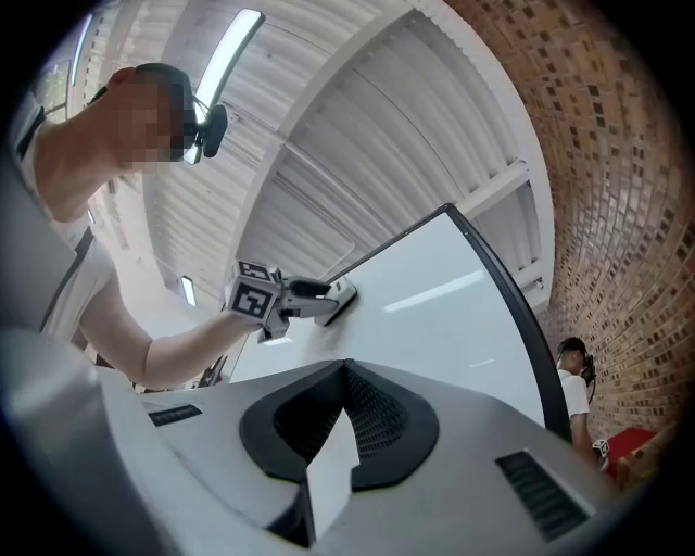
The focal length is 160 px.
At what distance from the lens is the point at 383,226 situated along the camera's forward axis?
1.69 meters

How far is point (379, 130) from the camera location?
1.06m

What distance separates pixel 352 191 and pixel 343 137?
49.4 cm

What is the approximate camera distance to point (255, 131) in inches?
43.70

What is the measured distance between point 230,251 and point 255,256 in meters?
0.38

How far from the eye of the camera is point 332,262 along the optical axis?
2.16m

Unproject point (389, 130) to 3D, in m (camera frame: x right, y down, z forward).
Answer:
(0.368, -1.173, 1.050)

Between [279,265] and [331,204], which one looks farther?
[279,265]

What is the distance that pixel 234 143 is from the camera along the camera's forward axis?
117.2 cm

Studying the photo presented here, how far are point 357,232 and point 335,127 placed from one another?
1063 millimetres

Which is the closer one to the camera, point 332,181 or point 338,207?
point 332,181

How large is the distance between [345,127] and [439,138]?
2.572ft

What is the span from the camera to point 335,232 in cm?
183.4

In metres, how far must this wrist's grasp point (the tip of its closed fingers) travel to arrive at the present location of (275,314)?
0.19

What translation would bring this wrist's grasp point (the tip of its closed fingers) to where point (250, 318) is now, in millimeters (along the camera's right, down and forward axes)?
(-146, 19, 135)

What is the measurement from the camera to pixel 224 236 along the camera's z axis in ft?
6.59

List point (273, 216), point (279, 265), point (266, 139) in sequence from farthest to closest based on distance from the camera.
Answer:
1. point (279, 265)
2. point (273, 216)
3. point (266, 139)

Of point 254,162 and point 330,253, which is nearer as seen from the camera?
point 254,162

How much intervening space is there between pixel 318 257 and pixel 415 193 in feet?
4.50

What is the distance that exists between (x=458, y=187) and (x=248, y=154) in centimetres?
208.5

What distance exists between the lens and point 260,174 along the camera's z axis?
1.22 metres

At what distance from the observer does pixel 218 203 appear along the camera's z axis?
5.431 feet

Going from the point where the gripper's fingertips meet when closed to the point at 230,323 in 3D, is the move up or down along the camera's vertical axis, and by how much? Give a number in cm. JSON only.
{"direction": "down", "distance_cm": 3.3}

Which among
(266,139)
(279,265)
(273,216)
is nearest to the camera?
(266,139)

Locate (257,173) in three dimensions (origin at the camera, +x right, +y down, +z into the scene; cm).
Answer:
(-76.4, -90.4, 121.7)

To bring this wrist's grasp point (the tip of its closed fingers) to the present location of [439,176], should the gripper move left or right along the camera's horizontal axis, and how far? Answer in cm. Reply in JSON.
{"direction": "right", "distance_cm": 88.4}

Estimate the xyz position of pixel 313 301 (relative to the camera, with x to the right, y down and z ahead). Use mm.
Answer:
(-58, 50, 302)
